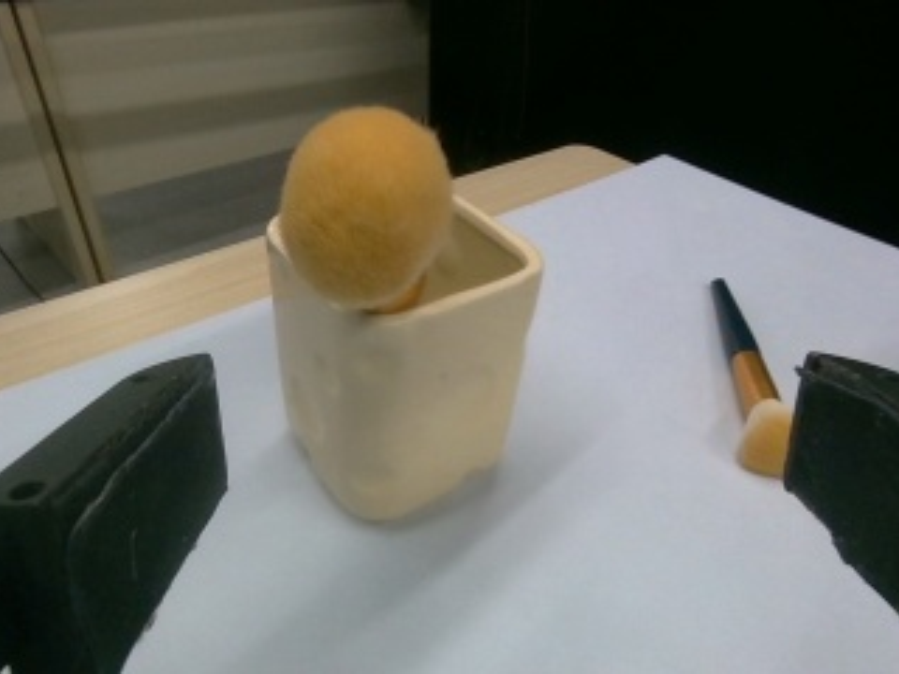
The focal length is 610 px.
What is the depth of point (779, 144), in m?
0.96
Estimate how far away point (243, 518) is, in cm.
24.9
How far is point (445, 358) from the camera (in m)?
0.20
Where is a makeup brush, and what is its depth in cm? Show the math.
Location: (369, 183)
Endpoints: (365, 108), (365, 307)
Size in the image = 307 - 108 = 199 px
Physical size ≈ 4.7 cm
Distance = focal length × physical size / size in the image = 610 × 4.7 / 199 = 14.4 cm
